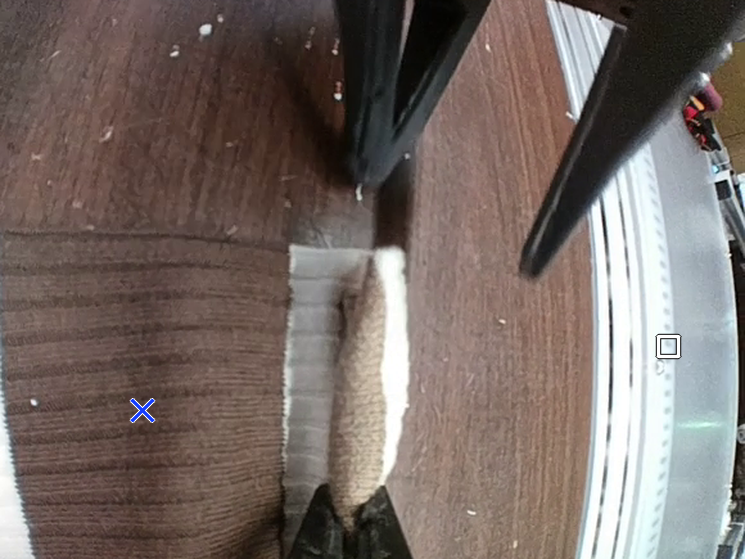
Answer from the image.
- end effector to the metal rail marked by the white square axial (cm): 13.4
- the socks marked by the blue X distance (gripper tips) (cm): 5.2
